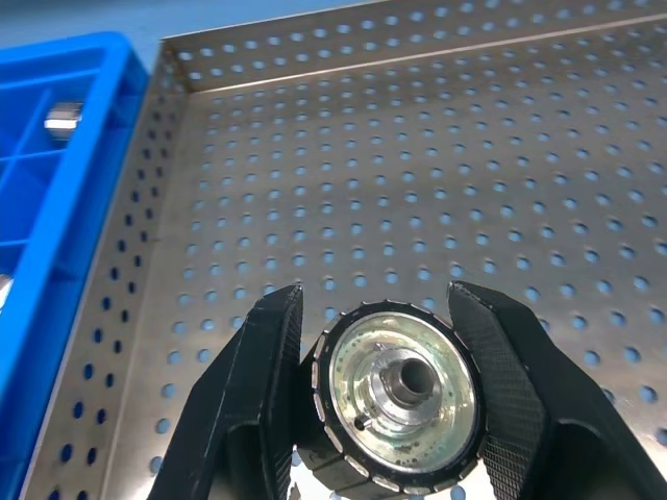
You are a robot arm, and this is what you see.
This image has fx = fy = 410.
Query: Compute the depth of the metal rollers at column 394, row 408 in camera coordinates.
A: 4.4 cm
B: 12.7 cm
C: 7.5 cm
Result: C
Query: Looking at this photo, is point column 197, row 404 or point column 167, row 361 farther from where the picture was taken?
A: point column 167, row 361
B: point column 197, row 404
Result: A
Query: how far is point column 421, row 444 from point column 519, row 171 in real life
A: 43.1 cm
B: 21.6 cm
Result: B
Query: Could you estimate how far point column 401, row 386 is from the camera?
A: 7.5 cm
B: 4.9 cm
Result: A
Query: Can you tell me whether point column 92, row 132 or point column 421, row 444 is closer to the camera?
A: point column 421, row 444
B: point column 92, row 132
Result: A
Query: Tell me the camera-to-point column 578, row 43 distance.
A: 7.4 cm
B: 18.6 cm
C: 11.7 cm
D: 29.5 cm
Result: D
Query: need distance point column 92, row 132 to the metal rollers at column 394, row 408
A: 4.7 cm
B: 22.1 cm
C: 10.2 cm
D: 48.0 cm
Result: B
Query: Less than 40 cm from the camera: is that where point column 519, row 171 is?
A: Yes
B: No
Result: A
